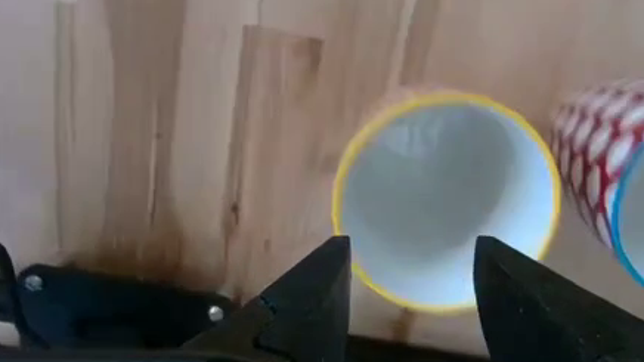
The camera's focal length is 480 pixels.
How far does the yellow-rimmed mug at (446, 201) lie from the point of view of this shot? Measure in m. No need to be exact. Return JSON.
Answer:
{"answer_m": 0.26}
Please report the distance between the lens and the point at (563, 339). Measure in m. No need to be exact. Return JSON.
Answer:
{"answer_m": 0.06}
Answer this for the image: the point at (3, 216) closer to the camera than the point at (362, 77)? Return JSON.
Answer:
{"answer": false}
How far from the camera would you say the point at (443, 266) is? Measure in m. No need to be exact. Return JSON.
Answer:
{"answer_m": 0.19}
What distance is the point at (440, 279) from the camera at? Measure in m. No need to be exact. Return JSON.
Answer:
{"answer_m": 0.19}
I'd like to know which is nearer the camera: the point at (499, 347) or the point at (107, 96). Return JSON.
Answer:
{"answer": "point at (499, 347)"}
